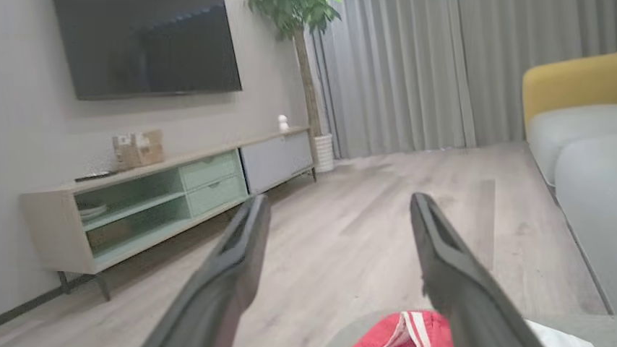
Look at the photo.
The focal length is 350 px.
Would you say the TV cabinet at (164, 196) sits under 1 m away from the camera?
nope
Compare the wood floor at (366, 219) with the point at (506, 116): which one is closer to the camera?
wood floor at (366, 219)
What's the camera's distance to the point at (517, 110)? (Unit: metres) Digits only.
3.21
Give me the depth of the point at (216, 136). (Unit: metres) Digits only.
2.65
Depth-wise, which is further back, the point at (63, 10) or the point at (464, 151)?
point at (464, 151)
I want to know how far the point at (1, 258) is from the camera. (Unit: metres) Digits only.
1.56
